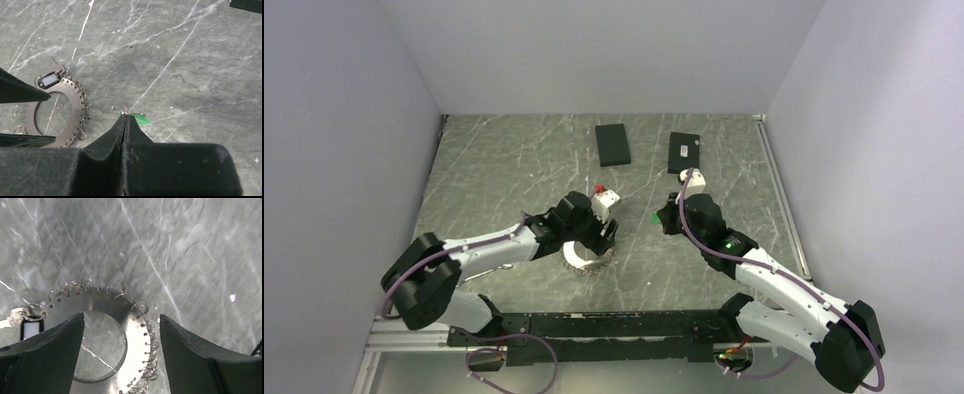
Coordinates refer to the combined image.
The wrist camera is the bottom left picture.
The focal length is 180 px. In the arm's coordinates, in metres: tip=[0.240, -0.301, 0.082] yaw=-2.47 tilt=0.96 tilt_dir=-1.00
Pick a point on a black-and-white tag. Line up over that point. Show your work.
Black-and-white tag: at (30, 329)
Spot straight below the gripper: (115, 314)
Offset right in the picture ≈ -0.097 m
Offset up in the picture ≈ -0.017 m
Picture right, in the arm's axes = (cos(yaw), sin(yaw)) = (cos(-2.47), sin(-2.47)) = (-0.783, -0.622)
Picture up, in the arm's axes = (-sin(yaw), cos(yaw)) = (0.622, -0.783)
Move = offset right * picture right + offset up * picture up = -0.097 * (-0.783, -0.622) + (-0.017) * (0.622, -0.783) = (0.065, 0.074) m
Goal = tip + move = (0.240, -0.301) + (0.065, 0.074) = (0.305, -0.227) m
Length of the move = sqrt(0.065^2 + 0.074^2) = 0.098 m
Already lined up (within 0.02 m)? 0.098 >= 0.02, so no
